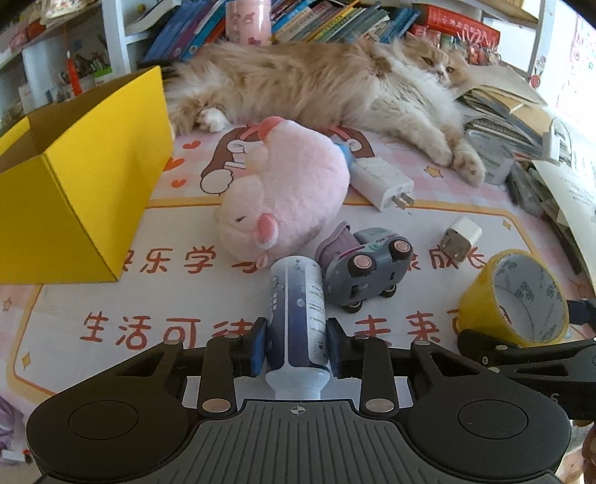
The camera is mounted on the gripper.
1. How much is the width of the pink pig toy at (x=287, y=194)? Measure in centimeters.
I'd say 7.2 centimeters.
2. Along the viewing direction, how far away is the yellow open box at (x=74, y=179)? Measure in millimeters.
The camera is 124 millimeters from the yellow open box at (x=74, y=179).
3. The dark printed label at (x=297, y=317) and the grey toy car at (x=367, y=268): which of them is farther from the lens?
I'd go with the grey toy car.
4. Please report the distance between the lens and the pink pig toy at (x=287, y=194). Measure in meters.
The camera is 0.164 meters from the pink pig toy at (x=287, y=194).
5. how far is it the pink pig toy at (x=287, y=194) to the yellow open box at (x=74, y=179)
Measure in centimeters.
That's roughly 13.7 centimeters.
